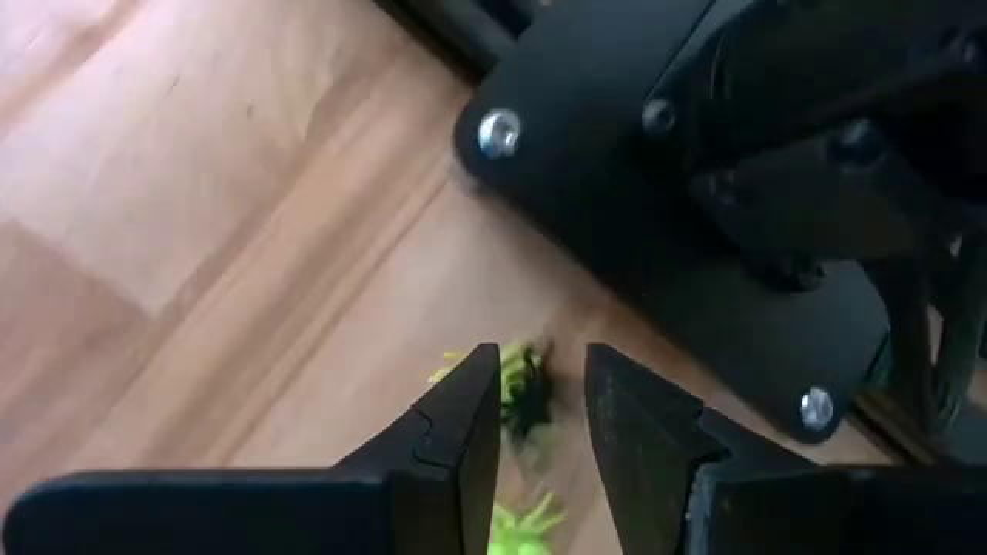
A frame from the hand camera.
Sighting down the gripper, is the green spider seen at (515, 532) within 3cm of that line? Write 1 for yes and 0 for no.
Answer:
0
